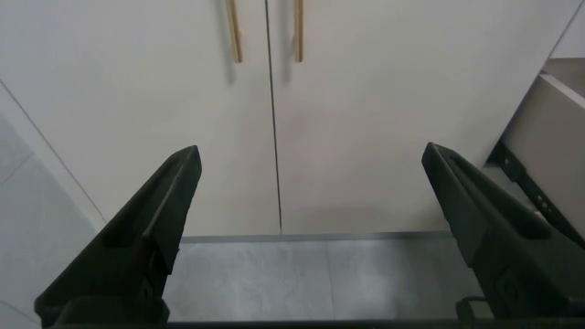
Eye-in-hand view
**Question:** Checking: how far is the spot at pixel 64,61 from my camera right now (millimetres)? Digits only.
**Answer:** 389

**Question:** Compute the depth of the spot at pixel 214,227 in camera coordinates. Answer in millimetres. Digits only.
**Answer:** 640

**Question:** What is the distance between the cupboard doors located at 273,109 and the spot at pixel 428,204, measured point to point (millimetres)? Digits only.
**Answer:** 386

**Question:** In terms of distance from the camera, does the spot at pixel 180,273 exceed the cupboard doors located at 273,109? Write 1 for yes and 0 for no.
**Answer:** 1

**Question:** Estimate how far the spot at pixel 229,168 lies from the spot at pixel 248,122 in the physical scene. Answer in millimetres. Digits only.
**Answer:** 104

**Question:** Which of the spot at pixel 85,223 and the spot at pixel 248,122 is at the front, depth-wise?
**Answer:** spot at pixel 248,122

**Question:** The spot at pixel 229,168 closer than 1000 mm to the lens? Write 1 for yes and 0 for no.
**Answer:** 1

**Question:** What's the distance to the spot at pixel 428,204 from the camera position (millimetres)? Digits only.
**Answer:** 610

